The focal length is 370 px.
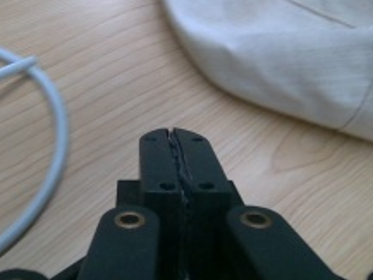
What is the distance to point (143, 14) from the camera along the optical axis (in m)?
0.230

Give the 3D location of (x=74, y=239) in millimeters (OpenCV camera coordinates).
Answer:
(-46, 41, 148)

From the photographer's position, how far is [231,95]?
203mm

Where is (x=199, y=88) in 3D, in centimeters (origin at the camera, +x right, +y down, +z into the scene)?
(0.7, -2.8, 20.3)

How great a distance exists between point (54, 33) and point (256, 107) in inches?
4.86

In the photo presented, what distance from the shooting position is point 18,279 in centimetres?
5.7

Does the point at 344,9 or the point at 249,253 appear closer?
the point at 249,253

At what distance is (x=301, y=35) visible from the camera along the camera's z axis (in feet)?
0.620

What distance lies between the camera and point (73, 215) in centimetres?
15.3

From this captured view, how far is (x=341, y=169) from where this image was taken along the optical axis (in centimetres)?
18.7

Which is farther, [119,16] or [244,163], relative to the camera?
[119,16]

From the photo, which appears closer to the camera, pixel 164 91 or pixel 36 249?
pixel 36 249

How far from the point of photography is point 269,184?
0.578 feet

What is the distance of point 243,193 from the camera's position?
6.76 inches

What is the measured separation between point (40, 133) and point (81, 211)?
0.046m

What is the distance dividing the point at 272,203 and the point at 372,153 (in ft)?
0.198
